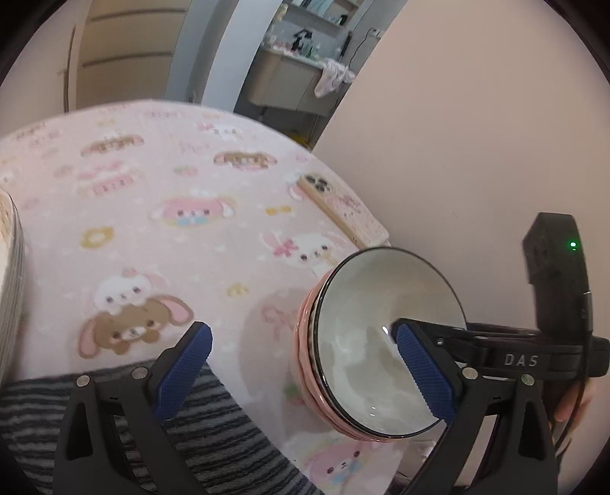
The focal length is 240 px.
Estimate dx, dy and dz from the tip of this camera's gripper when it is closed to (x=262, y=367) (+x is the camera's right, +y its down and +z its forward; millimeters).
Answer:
(-32, 49, 30)

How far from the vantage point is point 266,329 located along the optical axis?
0.596 feet

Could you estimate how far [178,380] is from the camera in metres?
0.07

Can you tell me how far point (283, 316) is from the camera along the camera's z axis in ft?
0.64

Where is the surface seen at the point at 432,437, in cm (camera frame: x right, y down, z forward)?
(14.0, 19.9, 17.0)

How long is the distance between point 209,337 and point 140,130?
13.69 inches

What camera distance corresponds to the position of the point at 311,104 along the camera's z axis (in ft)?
5.05

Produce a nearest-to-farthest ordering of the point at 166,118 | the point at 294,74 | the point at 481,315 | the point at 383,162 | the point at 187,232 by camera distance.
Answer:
the point at 187,232, the point at 166,118, the point at 481,315, the point at 383,162, the point at 294,74

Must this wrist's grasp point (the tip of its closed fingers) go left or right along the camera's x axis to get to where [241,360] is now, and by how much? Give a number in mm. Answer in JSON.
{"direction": "left", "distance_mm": 46}

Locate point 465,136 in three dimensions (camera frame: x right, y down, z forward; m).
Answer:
(0.286, -0.215, 0.304)

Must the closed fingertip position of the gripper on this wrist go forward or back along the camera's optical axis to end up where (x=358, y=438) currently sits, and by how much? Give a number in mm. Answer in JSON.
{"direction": "back", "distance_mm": 35}

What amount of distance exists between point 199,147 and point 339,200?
217mm

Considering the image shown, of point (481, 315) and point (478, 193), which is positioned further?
point (481, 315)

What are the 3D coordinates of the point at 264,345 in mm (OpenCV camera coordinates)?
(-31, 70, 172)

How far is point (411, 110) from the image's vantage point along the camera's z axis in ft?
1.19

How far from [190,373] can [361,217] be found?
11.54 inches

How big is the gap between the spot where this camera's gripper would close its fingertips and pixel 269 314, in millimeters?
68

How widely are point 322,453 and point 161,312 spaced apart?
0.543 ft

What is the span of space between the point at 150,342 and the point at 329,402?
0.13 m

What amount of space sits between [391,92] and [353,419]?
532 mm

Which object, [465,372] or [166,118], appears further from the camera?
[166,118]

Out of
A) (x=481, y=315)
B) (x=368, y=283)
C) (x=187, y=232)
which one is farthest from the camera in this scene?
(x=481, y=315)

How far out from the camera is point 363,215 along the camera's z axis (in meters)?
0.33

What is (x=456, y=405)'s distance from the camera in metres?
0.05

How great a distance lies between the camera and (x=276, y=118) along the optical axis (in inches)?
77.05

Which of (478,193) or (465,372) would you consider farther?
(478,193)

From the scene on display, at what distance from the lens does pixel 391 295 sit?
6.23 inches
